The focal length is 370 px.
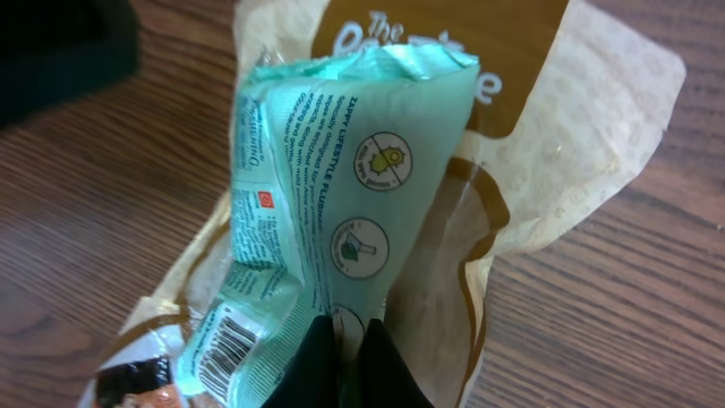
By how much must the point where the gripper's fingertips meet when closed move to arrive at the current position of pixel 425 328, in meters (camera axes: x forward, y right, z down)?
(0.049, 0.026, 0.014)

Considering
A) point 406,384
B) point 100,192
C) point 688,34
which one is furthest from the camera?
point 100,192

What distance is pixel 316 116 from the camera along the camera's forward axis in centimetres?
9.6

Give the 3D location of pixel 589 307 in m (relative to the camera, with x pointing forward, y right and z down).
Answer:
(0.132, 0.084, 0.038)

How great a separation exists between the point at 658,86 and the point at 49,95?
0.17 meters

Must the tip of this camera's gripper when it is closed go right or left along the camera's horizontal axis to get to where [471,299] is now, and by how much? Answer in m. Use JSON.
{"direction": "right", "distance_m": 0.043}

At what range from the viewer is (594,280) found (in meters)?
0.13

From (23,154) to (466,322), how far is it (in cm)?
22.5

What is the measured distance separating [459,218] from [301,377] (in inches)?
3.68

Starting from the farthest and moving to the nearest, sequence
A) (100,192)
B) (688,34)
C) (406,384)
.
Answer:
(100,192) > (688,34) > (406,384)

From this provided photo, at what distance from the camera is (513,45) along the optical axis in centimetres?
13.1

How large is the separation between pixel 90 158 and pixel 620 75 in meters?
0.23

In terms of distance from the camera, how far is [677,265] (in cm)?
12.6

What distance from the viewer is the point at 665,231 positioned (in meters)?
0.13

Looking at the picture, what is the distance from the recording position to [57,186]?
0.587 feet

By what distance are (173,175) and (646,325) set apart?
0.20 m

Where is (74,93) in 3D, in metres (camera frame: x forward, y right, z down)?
(0.067, -0.052, -0.020)

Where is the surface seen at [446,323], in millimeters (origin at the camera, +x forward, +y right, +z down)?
(143, 34, 47)

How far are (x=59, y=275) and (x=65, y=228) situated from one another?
0.080ft

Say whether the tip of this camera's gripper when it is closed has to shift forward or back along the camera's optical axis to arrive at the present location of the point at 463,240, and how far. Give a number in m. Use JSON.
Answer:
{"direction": "forward", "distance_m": 0.046}

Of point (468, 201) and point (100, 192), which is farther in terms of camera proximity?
point (100, 192)

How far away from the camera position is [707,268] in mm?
124

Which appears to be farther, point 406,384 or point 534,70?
point 534,70

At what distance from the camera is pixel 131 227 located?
17.1cm

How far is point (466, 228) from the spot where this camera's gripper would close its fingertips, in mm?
66

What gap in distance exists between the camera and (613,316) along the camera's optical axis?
13.1cm

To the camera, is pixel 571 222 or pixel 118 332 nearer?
pixel 571 222
